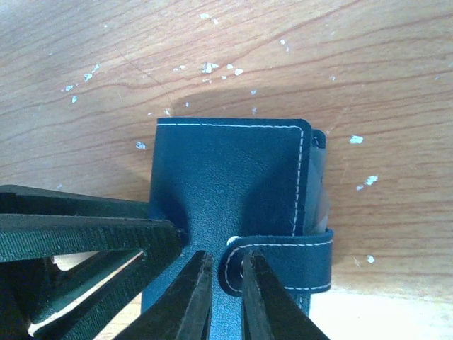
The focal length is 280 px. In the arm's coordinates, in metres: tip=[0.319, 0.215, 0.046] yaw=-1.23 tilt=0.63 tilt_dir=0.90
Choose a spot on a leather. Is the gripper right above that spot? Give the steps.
Leather: at (231, 177)
Going straight down, the gripper lands at: (238, 256)
Gap right in the image ≈ -0.005 m
Gap up in the image ≈ 0.030 m
Image right, in the arm's axes = (cos(yaw), sin(yaw)) = (cos(-1.23), sin(-1.23)) = (0.334, -0.942)
Image up, in the arm's axes = (-sin(yaw), cos(yaw)) = (0.942, 0.334)
Move = gap right × image right + gap up × image up = -0.005 × (0.334, -0.942) + 0.030 × (0.942, 0.334) = (0.027, 0.015) m
Target = tip + move = (0.319, 0.215) + (0.027, 0.015) = (0.346, 0.230) m
Length of the move = √(0.027² + 0.015²) = 0.031 m
Lined up (within 0.02 m)? 0.031 ≥ 0.02, so no
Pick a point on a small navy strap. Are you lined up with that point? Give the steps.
Small navy strap: at (299, 260)
Going straight down, the gripper lands at: (238, 256)
Gap right in the image ≈ 0.021 m
Gap up in the image ≈ -0.001 m
Image right, in the arm's axes = (cos(yaw), sin(yaw)) = (cos(-1.23), sin(-1.23)) = (0.334, -0.942)
Image up, in the arm's axes = (-sin(yaw), cos(yaw)) = (0.942, 0.334)
Move = gap right × image right + gap up × image up = 0.021 × (0.334, -0.942) + (-0.001) × (0.942, 0.334) = (0.006, -0.020) m
Target = tip + move = (0.319, 0.215) + (0.006, -0.020) = (0.325, 0.195) m
Length of the move = √(0.006² + (-0.020)²) = 0.021 m
Lined up (within 0.02 m)? 0.021 ≥ 0.02, so no
